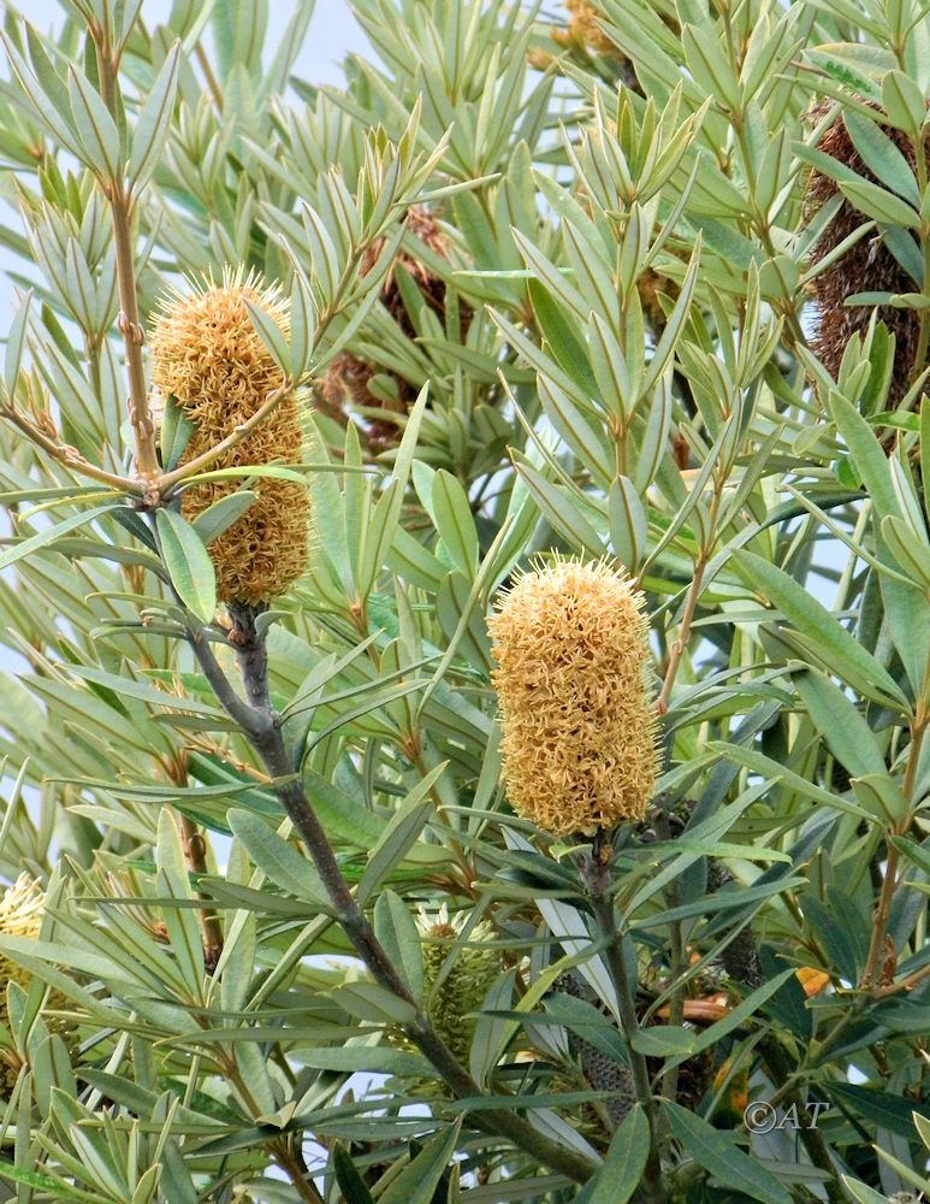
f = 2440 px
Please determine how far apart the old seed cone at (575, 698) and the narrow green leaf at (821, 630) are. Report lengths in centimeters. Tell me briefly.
It's about 12.3cm.
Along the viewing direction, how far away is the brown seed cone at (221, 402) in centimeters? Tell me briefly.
The depth is 82.1cm.
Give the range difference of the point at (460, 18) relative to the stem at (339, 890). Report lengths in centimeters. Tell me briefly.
Looks like 48.3cm.
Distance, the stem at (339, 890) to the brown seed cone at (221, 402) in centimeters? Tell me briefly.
Roughly 17.0cm in a straight line.
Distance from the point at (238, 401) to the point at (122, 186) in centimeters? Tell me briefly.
That's roughly 8.4cm.
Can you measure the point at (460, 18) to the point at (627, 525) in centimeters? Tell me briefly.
I'd say 53.2cm.
